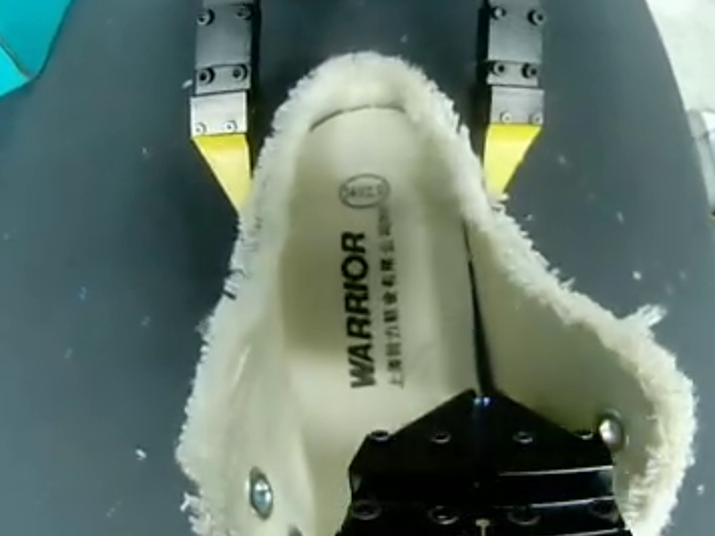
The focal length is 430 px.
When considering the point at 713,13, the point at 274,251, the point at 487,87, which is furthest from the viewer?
the point at 713,13

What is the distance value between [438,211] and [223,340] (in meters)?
0.082

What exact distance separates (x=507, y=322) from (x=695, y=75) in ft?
5.140

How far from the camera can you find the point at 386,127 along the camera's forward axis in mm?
141

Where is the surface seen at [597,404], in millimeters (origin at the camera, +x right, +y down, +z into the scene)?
(52, 32, 81)

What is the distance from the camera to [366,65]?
0.129m

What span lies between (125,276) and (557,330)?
16.9 centimetres

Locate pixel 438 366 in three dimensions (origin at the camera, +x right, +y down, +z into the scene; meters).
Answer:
(0.025, 0.032, 0.133)

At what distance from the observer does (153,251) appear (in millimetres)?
168

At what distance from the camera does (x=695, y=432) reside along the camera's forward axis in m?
0.150

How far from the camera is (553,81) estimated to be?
17.6cm

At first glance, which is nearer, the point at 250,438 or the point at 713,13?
the point at 250,438

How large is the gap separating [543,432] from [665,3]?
1.777m

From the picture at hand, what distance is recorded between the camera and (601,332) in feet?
0.235

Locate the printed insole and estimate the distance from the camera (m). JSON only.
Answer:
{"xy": [372, 278], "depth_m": 0.139}

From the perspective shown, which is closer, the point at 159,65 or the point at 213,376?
the point at 213,376

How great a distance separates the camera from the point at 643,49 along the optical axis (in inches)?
7.16

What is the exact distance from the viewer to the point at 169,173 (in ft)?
0.565
